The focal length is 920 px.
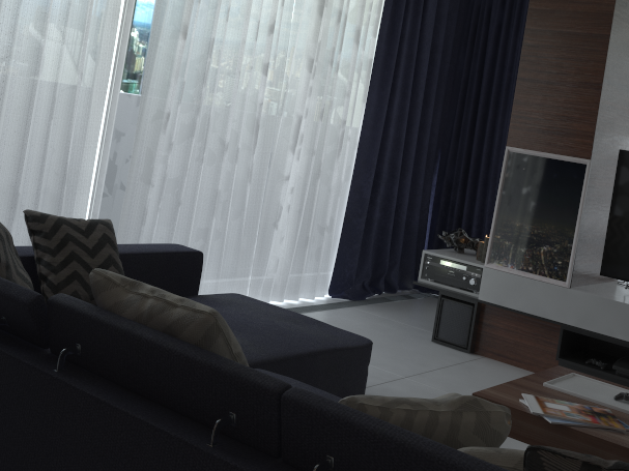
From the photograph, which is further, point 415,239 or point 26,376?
point 415,239

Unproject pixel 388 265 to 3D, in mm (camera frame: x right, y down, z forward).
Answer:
(528, 208, 6710)

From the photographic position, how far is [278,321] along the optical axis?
3.96 metres

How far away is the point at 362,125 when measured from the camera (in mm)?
6166

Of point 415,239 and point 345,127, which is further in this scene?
point 415,239

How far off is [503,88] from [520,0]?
67cm

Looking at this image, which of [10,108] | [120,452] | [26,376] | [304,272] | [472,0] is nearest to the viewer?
[120,452]

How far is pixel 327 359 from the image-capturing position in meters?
3.74

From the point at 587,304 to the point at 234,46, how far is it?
7.72 feet

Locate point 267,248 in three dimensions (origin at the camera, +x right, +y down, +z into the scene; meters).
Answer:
(-0.28, 0.08, 5.63)

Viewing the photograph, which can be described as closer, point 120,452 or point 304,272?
point 120,452

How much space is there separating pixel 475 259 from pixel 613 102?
123cm

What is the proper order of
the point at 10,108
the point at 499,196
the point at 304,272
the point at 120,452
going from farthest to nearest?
the point at 304,272, the point at 499,196, the point at 10,108, the point at 120,452

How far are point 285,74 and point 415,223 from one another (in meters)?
1.98

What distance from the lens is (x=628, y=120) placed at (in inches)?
213

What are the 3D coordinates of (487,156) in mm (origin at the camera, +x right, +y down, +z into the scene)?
(1299, -591, 6893)

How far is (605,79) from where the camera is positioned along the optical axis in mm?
4982

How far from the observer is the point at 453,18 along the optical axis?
6.85m

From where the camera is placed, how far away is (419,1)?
6386 mm

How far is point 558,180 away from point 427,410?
3.30m

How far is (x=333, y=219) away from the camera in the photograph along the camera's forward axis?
617 cm

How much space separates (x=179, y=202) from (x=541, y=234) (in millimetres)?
1998

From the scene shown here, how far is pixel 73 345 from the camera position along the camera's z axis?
98.1 inches
